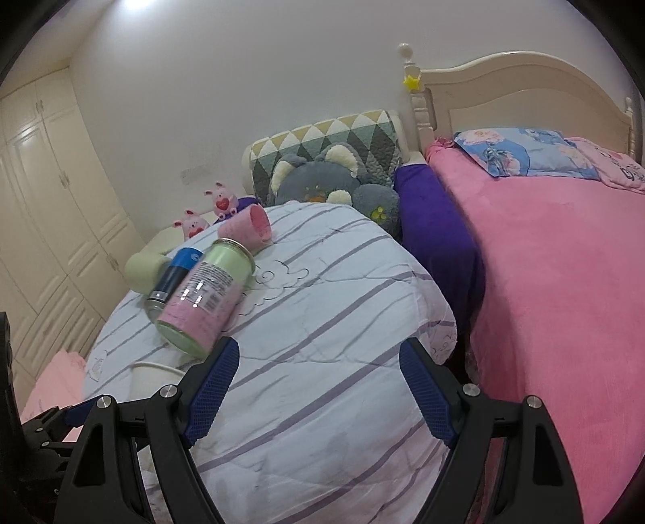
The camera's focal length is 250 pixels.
Input: How far into the scene is pixel (x=274, y=300), counting from the camera? A rough figure will do.
Output: 268 mm.
Input: Depth estimate for pixel (x=166, y=290), please. A rough figure will do.
Output: 263 mm.
Input: If I'm looking through this camera, how far away is pixel (x=260, y=437)? A rough figure will do.
Output: 152 mm.
Input: Does pixel (x=521, y=274) or pixel (x=328, y=87) sit farther from the camera?
Output: Pixel (x=328, y=87).
